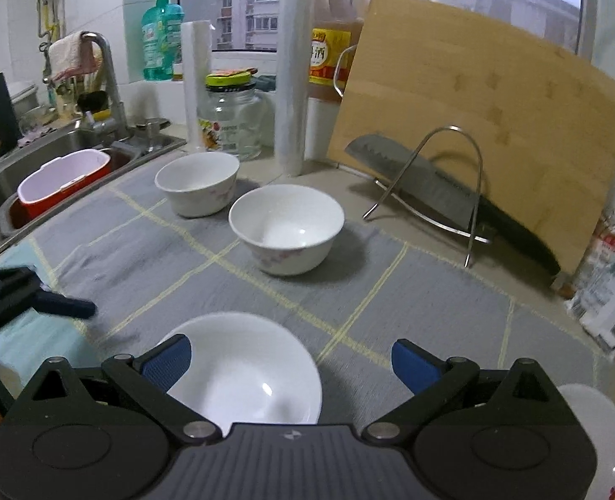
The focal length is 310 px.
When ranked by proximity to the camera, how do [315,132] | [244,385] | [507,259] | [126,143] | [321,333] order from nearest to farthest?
1. [244,385]
2. [321,333]
3. [507,259]
4. [315,132]
5. [126,143]

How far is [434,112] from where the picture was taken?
12.43 inches

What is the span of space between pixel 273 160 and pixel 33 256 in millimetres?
405

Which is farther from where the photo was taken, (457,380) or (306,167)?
(306,167)

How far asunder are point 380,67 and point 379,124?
76mm

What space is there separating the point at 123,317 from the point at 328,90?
420mm

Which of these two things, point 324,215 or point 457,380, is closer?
point 457,380

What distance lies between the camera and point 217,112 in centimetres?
44.1

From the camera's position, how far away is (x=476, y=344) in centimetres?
25.6

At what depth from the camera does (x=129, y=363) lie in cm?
8.6

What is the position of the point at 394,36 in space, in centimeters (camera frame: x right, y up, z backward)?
(11.0, 26.4, -31.0)

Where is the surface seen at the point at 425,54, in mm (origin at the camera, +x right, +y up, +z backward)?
(142, 233, -299)

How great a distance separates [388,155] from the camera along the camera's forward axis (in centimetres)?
35.1

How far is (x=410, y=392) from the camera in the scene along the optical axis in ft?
0.72

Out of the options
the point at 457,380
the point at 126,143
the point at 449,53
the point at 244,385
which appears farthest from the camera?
the point at 126,143

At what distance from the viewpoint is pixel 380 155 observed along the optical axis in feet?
1.17

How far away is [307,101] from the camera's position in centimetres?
40.7

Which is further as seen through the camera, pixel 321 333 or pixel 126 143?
pixel 126 143

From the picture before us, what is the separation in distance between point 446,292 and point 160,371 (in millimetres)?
288

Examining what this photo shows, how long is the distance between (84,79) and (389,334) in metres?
1.18

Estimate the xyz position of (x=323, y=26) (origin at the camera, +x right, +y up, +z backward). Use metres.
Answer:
(0.029, 0.340, -0.386)

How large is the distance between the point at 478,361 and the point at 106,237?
435mm

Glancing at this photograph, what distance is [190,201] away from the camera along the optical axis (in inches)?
13.25
